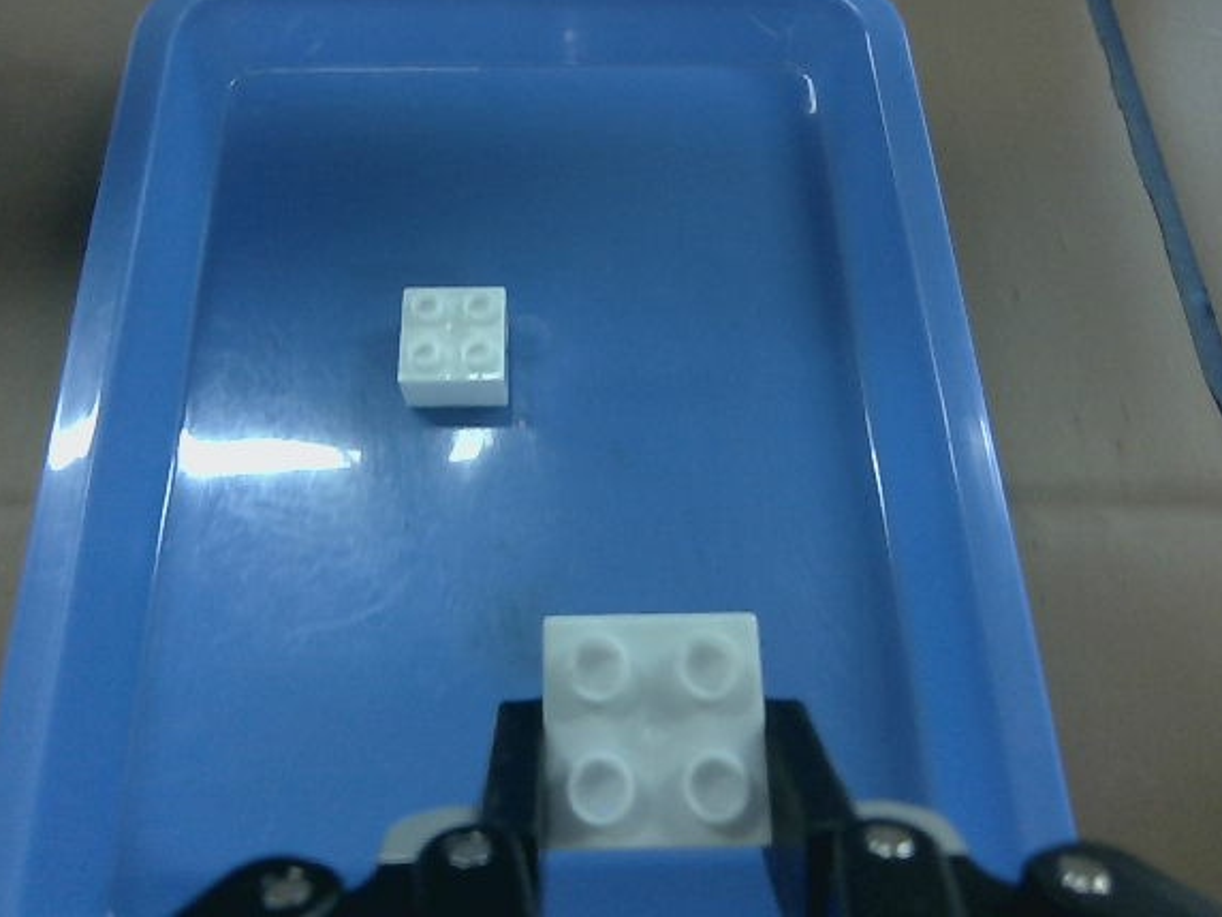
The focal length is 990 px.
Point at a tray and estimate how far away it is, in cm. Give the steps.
Pixel: (295, 576)
Edges: (49, 445), (982, 400)
Span in the image = √((982 - 49)² + (445 - 400)²) = 934 px
True span ≈ 25.9 cm
Distance from the camera = focal length × true span / span in the image = 990 × 25.9 / 934 = 27.5 cm
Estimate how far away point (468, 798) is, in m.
0.264
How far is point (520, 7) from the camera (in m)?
0.351
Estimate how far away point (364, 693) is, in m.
0.273
